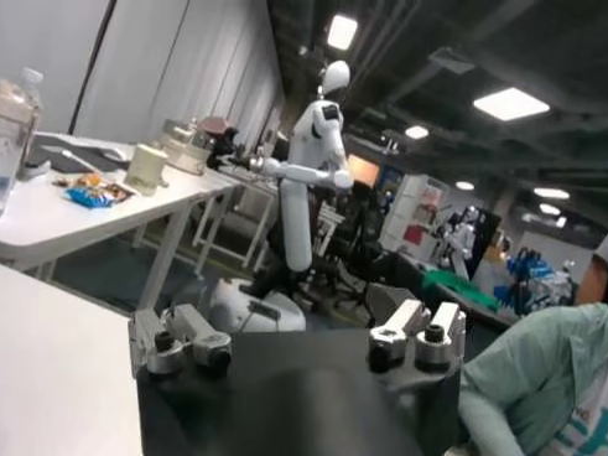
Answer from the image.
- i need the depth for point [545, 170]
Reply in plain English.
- The depth is 24.1 feet.
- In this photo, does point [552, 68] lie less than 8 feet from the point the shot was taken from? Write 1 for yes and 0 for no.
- 0
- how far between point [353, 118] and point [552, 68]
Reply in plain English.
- About 11.0 feet, straight-line.
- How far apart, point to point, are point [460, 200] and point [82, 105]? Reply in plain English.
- The distance is about 21.5 feet.
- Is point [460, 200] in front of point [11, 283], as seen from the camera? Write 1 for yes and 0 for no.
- 0
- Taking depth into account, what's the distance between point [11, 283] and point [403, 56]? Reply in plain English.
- roughly 22.3 feet
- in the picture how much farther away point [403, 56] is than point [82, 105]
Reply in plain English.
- Estimated 11.4 feet.
